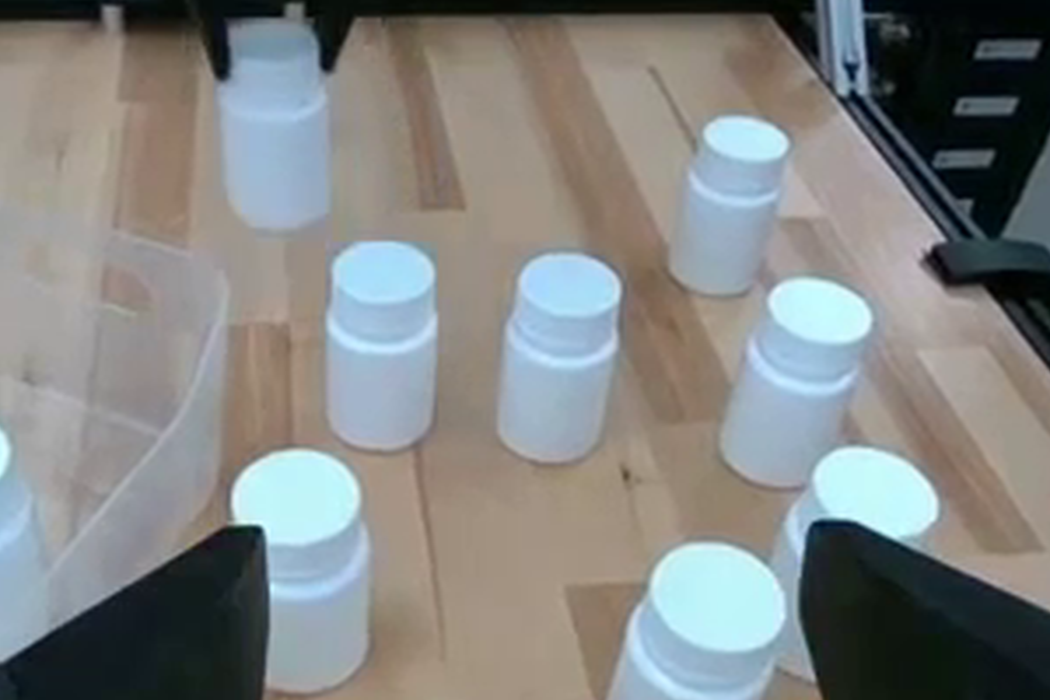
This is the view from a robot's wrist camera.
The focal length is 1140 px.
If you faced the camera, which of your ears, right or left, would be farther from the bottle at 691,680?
right
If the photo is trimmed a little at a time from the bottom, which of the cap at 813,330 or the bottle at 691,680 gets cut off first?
the bottle
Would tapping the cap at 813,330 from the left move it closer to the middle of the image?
no
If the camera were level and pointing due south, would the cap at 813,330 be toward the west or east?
west
